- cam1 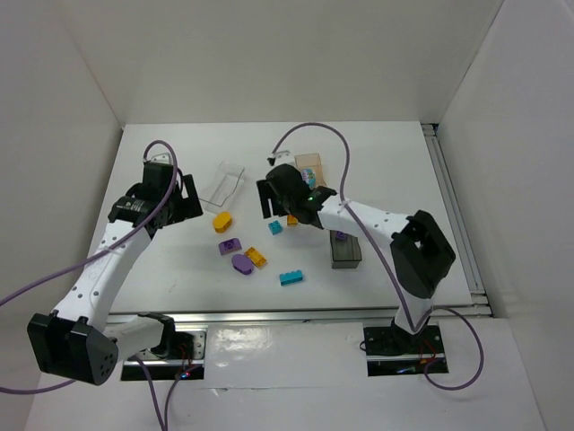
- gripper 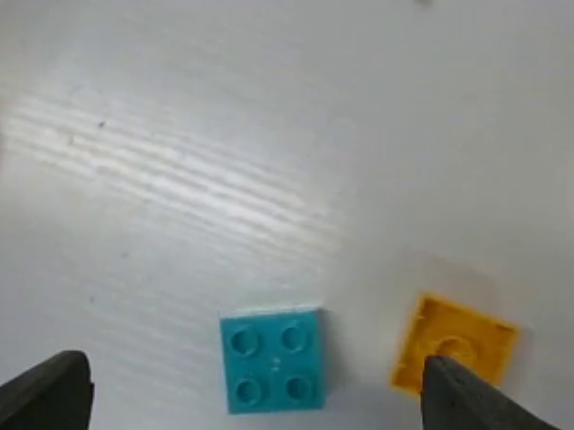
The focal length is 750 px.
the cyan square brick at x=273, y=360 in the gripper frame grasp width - 3.3 centimeters
